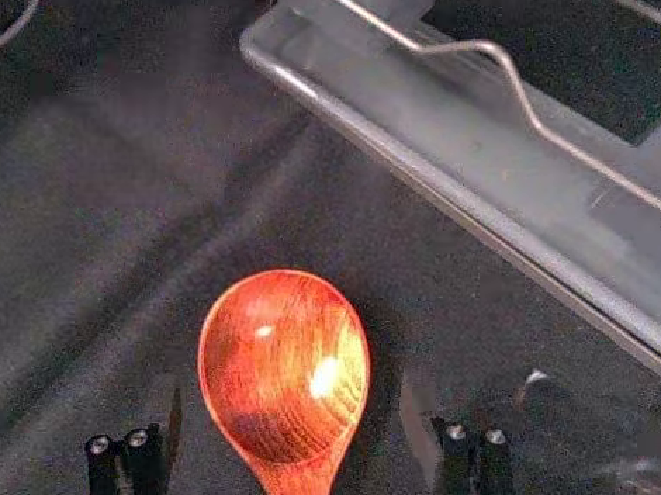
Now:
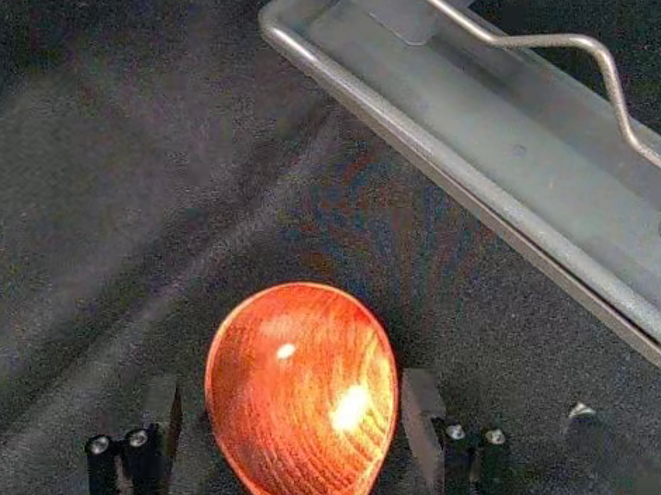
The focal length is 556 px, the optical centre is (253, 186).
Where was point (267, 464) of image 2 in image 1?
[256, 432]
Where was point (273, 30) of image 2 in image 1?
[251, 53]
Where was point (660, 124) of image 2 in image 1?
[602, 117]
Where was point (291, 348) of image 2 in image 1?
[274, 328]
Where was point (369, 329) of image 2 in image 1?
[342, 310]
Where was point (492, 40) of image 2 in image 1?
[420, 49]
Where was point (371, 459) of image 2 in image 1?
[347, 424]
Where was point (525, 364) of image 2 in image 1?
[485, 337]
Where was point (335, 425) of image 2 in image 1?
[315, 395]
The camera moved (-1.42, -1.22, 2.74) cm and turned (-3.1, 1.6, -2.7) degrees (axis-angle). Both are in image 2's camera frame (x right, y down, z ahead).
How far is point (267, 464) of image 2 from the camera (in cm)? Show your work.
Same point in image 1: (256, 432)
Lens distortion: small
With the camera's turn undone = (256, 432) rotated by (3.1, -1.6, 2.7) degrees = (230, 396)
Shift in y = 396 − 464 = -68 px
Pixels from centre = 396 − 186 = 210 px
Depth = (focal length × move down − pixels from centre × move ahead) / shift = (556 × (-1.22) − 210 × 2.74) / (-68) = (-678.32 − 575.4) / (-68) = -1253.72 / (-68) = 18.4 cm
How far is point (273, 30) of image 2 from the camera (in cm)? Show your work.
Same point in image 1: (251, 53)
Lens distortion: small
With the camera's turn undone = (251, 53) rotated by (3.1, -1.6, 2.7) degrees = (242, 20)
Shift in x = 242 − 273 = -31 px
Pixels from centre = 242 − 253 = -11 px
Depth = (focal length × move right − pixels from centre × move ahead) / shift = (556 × (-1.42) − (-11) × 2.74) / (-31) = (-789.52 − (-30.14)) / (-31) = -759.38 / (-31) = 24.5 cm
